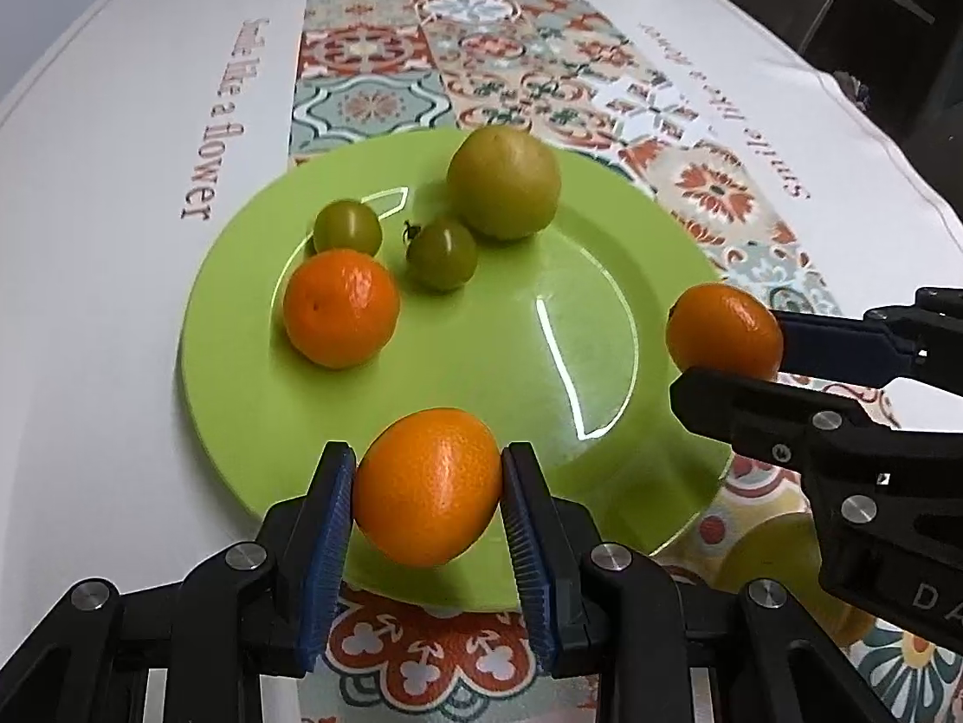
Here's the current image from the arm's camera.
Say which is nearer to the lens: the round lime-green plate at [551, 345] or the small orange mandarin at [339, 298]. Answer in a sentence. Looking at the round lime-green plate at [551, 345] and the small orange mandarin at [339, 298], what sits nearer the lens is the small orange mandarin.
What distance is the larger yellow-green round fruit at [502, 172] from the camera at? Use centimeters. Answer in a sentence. Along the camera's viewing axis, the larger yellow-green round fruit at [502, 172] is 20.3 cm out.
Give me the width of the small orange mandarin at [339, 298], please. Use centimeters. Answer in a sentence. The true width of the small orange mandarin at [339, 298] is 4.0 cm.
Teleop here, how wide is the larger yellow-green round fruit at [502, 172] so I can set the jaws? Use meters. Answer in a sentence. The physical width of the larger yellow-green round fruit at [502, 172] comes out to 0.048 m.
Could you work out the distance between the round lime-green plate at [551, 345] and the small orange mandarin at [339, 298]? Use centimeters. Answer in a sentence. distance from the round lime-green plate at [551, 345] to the small orange mandarin at [339, 298] is roughly 8.5 cm
